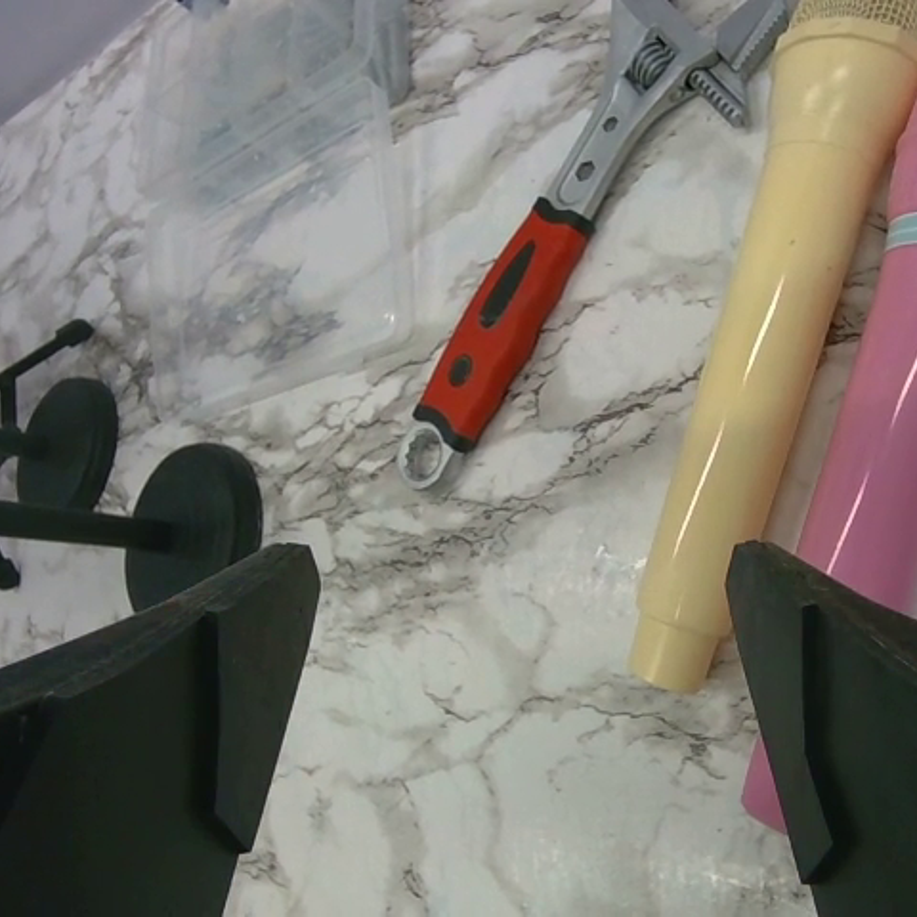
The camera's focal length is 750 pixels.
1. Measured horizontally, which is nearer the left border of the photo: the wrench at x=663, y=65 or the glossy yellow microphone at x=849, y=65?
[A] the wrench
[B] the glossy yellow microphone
[A] the wrench
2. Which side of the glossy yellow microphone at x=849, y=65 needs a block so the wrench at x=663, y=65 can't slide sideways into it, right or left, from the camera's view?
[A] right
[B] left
[B] left
